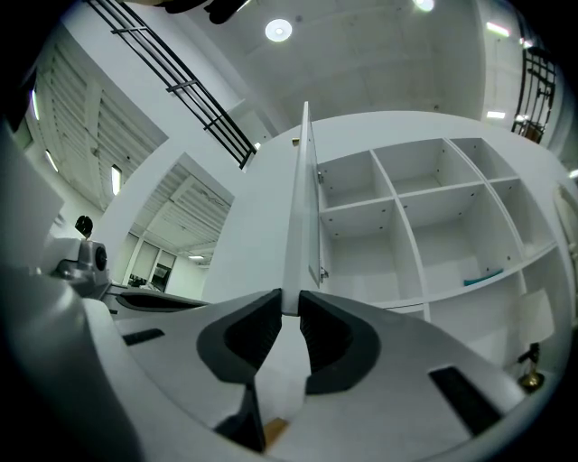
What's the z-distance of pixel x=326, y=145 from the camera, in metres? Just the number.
1.229
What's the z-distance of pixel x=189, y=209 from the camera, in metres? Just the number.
2.438
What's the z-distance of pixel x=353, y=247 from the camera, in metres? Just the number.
0.600
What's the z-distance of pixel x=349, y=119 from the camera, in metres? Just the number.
1.351
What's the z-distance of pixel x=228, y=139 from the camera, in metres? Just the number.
1.946
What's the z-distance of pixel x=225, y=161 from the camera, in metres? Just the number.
1.588
